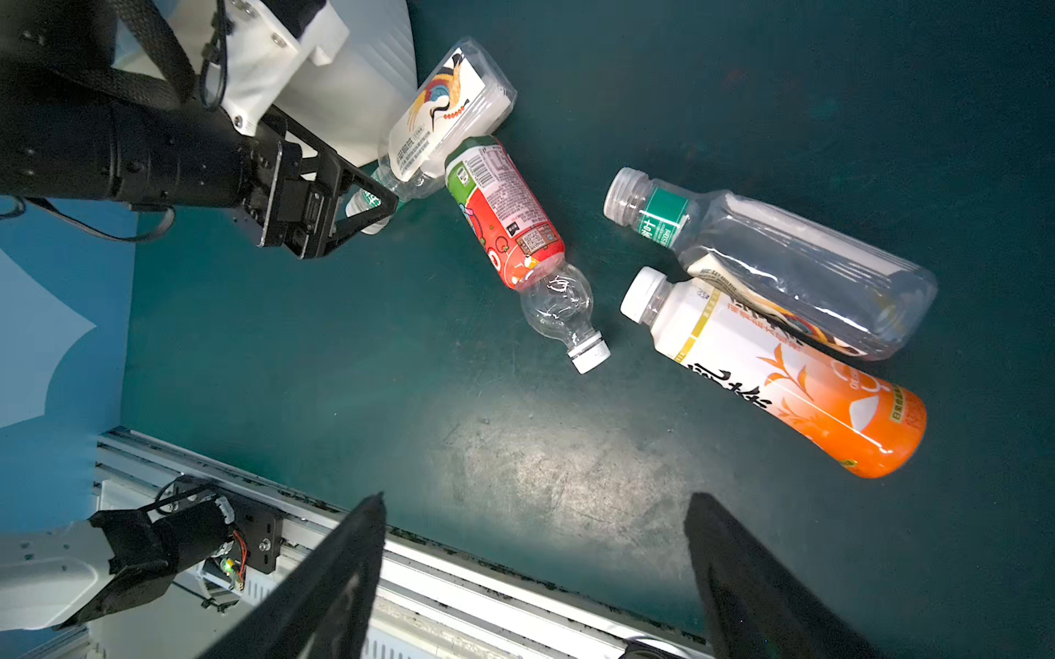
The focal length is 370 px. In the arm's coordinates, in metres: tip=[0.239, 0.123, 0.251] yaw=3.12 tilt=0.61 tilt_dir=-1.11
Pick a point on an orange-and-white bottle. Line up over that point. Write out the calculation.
Orange-and-white bottle: at (787, 377)
Where the gripper would land: (614, 399)
Error right in the picture ≈ 0.113 m
Error up in the picture ≈ 0.025 m
Picture right, in the arm's axes = (cos(yaw), sin(yaw)) = (cos(3.12), sin(3.12)) = (-1.000, 0.022)
Picture up, in the arm's axes = (-sin(yaw), cos(yaw)) = (-0.022, -1.000)
Move = error right · picture right + error up · picture up = 0.113 · (-1.000, 0.022) + 0.025 · (-0.022, -1.000) = (-0.114, -0.023) m
Target = tip + move = (0.239, 0.123) + (-0.114, -0.023) = (0.125, 0.100) m
Distance to move = √((-0.114)² + (-0.023)²) = 0.116 m
Lined up to begin with (within 0.02 m)? 0.116 ≥ 0.02, so no
